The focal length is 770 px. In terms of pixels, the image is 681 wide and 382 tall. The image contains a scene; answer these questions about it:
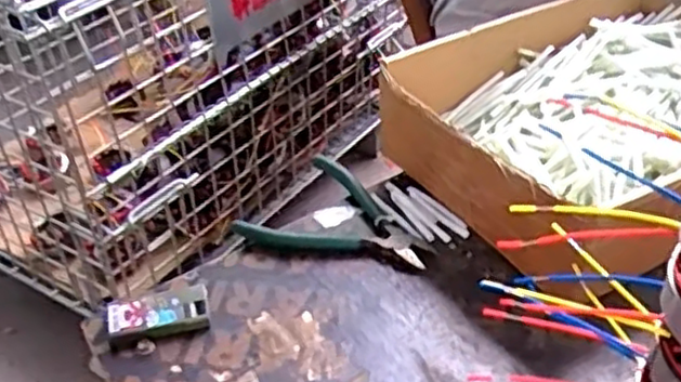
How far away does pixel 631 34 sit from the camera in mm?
697

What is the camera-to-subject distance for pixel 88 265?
1.173 metres

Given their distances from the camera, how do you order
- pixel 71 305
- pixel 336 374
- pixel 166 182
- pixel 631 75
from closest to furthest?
pixel 336 374, pixel 631 75, pixel 166 182, pixel 71 305

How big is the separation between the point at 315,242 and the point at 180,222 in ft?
2.044

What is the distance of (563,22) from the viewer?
0.695 m

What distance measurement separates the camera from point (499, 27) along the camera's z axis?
66.9 cm

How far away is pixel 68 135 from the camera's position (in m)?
1.459

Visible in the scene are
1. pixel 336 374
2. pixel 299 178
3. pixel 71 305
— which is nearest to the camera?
pixel 336 374

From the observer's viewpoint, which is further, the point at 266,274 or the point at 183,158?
the point at 183,158

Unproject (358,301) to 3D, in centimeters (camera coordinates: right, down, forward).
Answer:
(1.3, 7.8, 54.1)

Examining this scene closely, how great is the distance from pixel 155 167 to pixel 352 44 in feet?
1.457

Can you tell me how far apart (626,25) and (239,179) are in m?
0.697

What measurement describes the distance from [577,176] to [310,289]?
0.212 m

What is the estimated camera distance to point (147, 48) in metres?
1.758

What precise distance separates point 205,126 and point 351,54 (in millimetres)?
359

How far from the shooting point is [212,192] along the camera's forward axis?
4.008ft

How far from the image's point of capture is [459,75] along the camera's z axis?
67.8 centimetres

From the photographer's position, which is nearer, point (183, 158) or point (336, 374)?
point (336, 374)

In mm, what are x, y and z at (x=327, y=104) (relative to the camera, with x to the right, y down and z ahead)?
(-23, -154, 1375)

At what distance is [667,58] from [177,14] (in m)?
1.242

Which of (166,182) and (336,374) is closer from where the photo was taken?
(336,374)

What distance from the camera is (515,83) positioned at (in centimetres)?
67.2

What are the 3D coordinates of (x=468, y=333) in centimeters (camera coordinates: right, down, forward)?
(8.6, 9.6, 51.2)
